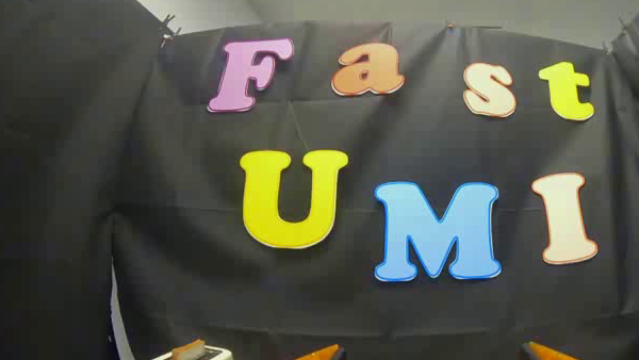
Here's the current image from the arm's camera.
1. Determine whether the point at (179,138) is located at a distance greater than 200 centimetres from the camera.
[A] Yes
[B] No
[B]
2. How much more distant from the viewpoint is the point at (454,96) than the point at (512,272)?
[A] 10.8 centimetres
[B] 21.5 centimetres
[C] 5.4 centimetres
[B]
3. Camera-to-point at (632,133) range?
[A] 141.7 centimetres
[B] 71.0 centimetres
[B]
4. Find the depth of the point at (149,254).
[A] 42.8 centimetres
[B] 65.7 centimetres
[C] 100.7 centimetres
[C]
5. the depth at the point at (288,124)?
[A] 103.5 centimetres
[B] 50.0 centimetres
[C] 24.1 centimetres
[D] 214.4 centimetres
[A]
